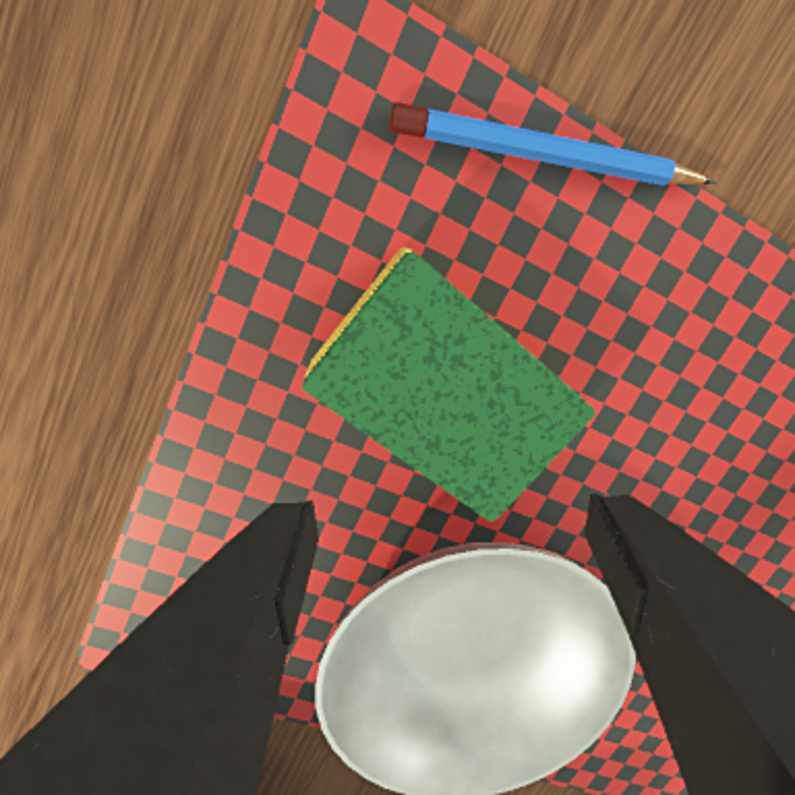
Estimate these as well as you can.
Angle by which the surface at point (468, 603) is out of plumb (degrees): 90
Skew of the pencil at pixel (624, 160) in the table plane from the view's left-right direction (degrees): 8
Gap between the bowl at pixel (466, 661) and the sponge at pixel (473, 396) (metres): 0.013
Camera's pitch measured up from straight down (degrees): 19
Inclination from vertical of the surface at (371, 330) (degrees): 90
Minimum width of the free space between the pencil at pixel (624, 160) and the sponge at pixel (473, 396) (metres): 0.044
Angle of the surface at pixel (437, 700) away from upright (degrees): 62
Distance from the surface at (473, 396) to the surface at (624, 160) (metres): 0.119
